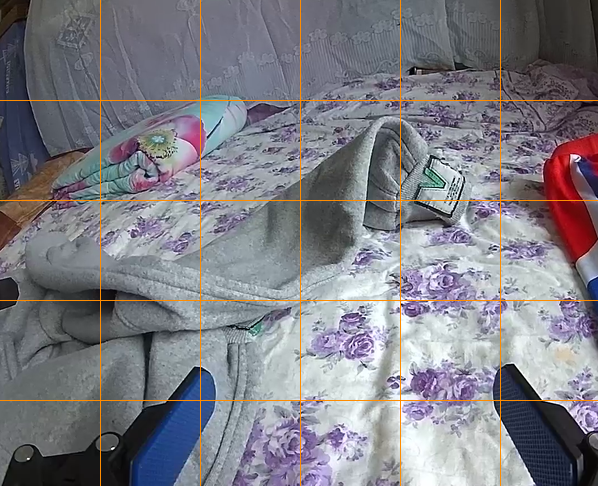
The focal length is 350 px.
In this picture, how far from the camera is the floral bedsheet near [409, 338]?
Depth: 211 mm.
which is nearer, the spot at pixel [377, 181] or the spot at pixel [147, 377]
The spot at pixel [147, 377] is closer.
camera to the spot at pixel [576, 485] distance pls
It's roughly 42 mm from the lens.
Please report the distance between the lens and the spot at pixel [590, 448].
About 47 mm from the camera.
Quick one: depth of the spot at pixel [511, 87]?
Close to 661 mm.
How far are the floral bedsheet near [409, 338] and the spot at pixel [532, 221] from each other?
I get 207 mm.
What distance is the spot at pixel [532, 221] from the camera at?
The depth is 298 mm.
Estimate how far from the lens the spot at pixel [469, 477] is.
The camera is 121 mm from the spot at pixel [469, 477].
